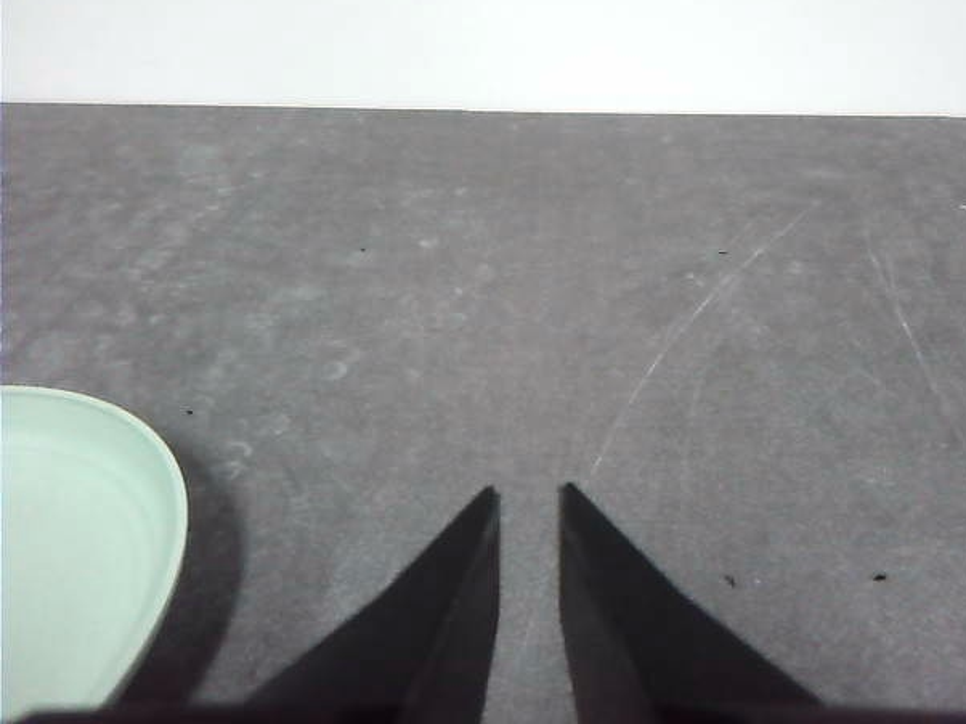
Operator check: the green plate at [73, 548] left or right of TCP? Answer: The answer is left.
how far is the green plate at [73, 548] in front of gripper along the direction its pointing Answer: 10.5 centimeters.
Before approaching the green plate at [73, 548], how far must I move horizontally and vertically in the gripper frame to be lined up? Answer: It's 15.9 centimeters left and 8.8 centimeters down.
